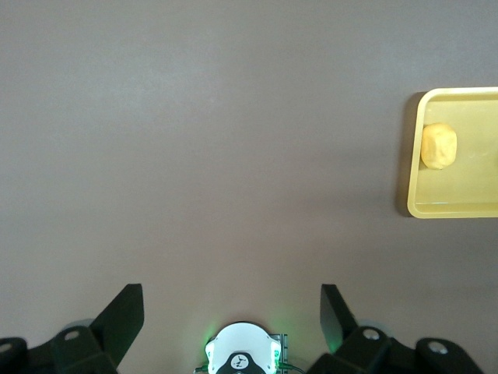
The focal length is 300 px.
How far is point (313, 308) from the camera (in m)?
0.718
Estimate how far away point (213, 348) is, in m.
0.699
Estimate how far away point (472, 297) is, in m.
0.694
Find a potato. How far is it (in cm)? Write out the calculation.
Pixel: (439, 146)
Edge pixels: (437, 169), (440, 123)
Apparent size = sqrt((440 - 437)**2 + (169 - 123)**2) = 46 px
True size ~ 9.1 cm
Depth = focal length * true size / apparent size = 300 * 9.1 / 46 = 59.3 cm
